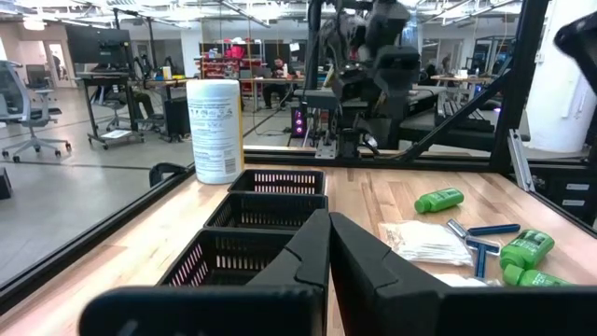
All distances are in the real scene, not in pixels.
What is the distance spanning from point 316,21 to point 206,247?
104.0 cm

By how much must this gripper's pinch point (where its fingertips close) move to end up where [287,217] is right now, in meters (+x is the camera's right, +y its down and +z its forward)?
(-0.031, 0.053, 0.370)

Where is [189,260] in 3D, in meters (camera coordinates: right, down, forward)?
(-0.121, 0.097, 0.328)

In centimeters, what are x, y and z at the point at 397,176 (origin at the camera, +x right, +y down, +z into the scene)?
(22.7, 1.3, 70.8)

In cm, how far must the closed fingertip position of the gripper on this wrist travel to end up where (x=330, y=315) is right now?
23.0

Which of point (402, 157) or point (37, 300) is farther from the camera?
point (402, 157)

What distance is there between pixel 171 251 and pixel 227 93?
32.9 cm

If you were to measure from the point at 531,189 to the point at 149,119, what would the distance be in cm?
506.0

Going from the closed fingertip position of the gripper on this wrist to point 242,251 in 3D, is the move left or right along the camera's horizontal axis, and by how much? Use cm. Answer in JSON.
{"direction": "left", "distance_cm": 8.1}

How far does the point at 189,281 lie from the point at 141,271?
10.0cm

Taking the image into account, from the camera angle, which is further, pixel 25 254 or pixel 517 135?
pixel 25 254

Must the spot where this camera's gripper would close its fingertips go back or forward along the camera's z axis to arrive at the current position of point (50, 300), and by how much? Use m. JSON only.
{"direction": "forward", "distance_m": 0.219}

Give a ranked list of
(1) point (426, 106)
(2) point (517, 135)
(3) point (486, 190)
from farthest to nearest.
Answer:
(1) point (426, 106) → (2) point (517, 135) → (3) point (486, 190)

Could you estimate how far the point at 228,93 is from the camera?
0.608m

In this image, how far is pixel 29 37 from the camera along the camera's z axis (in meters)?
4.242

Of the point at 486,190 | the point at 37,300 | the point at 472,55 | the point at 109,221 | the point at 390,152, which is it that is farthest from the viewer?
the point at 472,55

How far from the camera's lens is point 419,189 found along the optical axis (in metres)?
0.628

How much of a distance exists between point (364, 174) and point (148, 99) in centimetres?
479.8

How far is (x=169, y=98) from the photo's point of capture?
4.516 metres

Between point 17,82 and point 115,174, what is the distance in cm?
140.7

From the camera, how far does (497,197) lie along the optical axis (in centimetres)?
58.9

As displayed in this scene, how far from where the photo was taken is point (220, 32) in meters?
4.711

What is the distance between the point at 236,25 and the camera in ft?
15.419

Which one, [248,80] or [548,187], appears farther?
[248,80]

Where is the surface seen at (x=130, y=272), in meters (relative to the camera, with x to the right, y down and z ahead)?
(-0.214, 0.126, 0.375)

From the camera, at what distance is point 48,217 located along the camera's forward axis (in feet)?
8.262

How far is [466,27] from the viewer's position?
13.578ft
